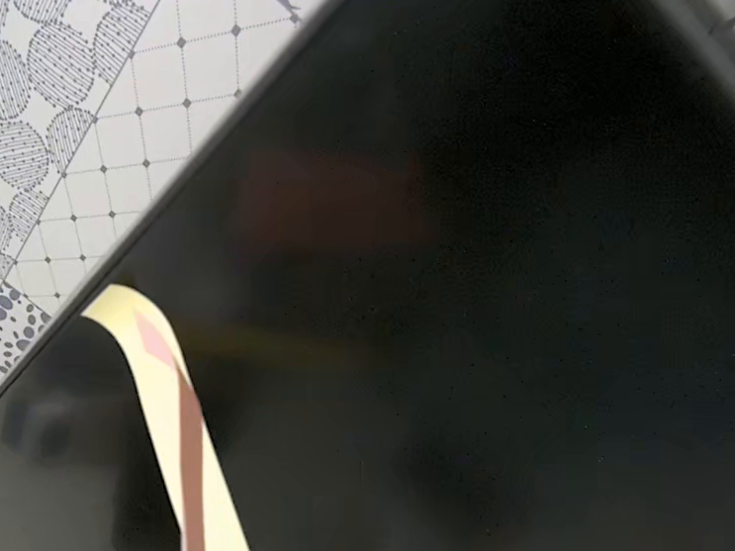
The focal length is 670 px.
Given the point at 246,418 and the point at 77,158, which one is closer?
the point at 246,418

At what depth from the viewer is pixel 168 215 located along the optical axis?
0.12 m

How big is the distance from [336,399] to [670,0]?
79 mm

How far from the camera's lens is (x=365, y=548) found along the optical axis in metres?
0.17

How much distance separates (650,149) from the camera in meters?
0.09

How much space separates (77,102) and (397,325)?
507 mm

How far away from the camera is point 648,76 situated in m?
0.09

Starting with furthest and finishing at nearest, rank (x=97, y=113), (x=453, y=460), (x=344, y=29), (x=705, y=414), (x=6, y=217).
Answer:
(x=6, y=217) → (x=97, y=113) → (x=453, y=460) → (x=705, y=414) → (x=344, y=29)

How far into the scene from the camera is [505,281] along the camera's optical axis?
0.11 metres

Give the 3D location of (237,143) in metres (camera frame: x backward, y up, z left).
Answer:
(-0.104, 0.019, 0.021)

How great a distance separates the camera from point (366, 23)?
89mm

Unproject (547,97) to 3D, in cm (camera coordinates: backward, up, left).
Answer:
(-8.9, 1.9, -1.9)

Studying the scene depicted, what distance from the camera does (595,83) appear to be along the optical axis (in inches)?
3.43

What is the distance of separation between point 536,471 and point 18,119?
563 millimetres

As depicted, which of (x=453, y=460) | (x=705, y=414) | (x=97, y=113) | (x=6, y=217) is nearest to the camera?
(x=705, y=414)

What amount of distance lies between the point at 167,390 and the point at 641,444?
91 millimetres

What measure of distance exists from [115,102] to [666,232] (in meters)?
0.52

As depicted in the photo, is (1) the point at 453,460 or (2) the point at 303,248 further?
(1) the point at 453,460

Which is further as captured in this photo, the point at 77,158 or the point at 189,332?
the point at 77,158

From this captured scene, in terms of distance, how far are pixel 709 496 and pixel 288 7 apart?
0.43m

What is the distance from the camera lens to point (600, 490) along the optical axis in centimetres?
12.7

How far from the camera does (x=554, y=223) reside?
98 millimetres

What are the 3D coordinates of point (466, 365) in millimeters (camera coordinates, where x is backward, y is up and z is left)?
(-118, -14, -15)
